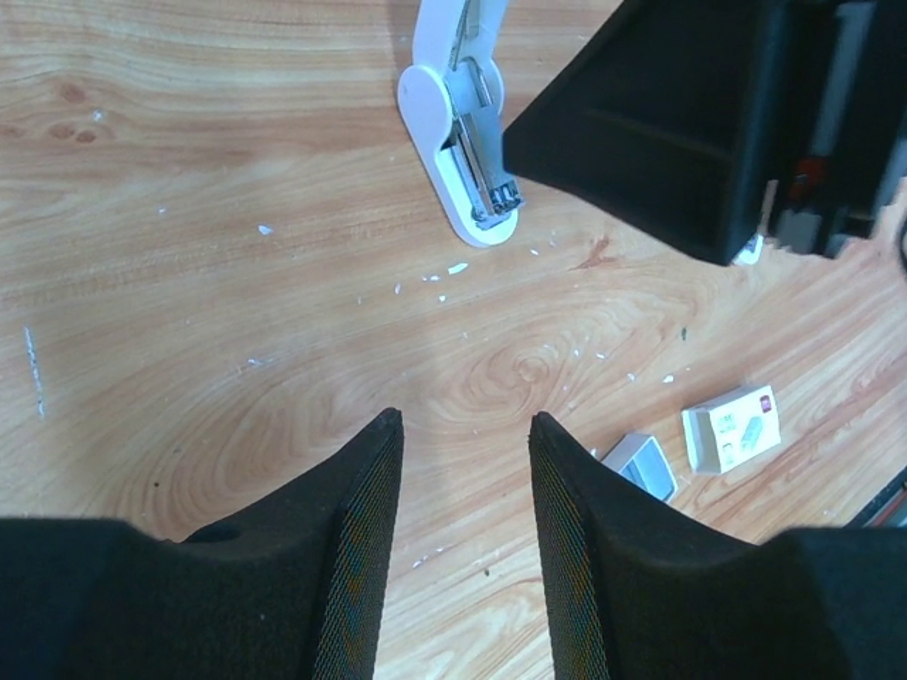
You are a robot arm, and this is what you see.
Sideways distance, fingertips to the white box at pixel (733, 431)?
right: 12.5 cm

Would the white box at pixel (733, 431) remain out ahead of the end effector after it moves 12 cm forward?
no

